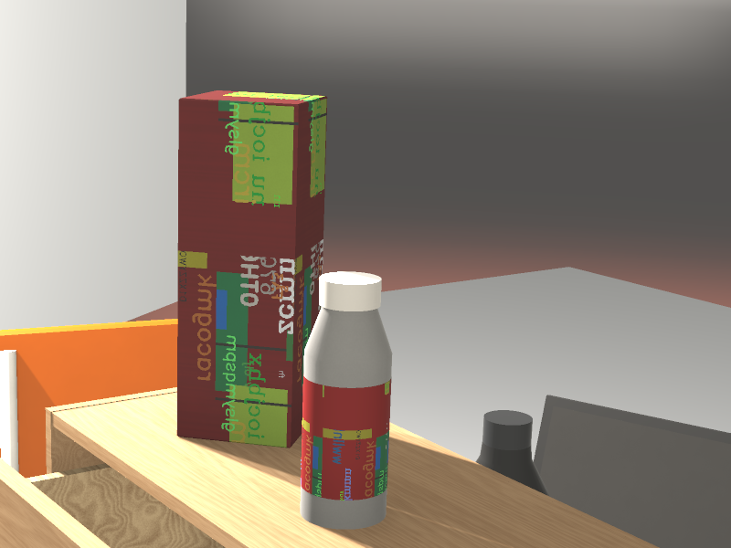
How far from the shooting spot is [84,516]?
2.710ft

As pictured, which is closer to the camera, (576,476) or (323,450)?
(323,450)

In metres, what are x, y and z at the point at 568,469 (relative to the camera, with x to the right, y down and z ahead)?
(0.181, 0.175, 1.203)

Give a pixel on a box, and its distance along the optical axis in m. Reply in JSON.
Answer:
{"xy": [248, 261], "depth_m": 0.749}

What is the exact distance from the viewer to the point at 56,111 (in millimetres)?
5061

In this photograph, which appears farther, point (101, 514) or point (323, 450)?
point (101, 514)

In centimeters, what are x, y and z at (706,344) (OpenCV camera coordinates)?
(142.7, 29.6, 563.5)

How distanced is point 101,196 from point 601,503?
4445 millimetres

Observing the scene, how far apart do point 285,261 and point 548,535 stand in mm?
209

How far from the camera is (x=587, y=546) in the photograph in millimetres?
644

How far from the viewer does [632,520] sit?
3.823 ft

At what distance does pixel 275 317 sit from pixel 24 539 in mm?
179

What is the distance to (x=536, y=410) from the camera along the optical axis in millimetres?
4665

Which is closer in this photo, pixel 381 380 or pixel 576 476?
pixel 381 380

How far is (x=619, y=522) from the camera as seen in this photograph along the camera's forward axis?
46.12 inches

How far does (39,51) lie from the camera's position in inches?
193.92

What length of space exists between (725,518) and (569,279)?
5752 millimetres

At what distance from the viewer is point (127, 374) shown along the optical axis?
225.8 centimetres
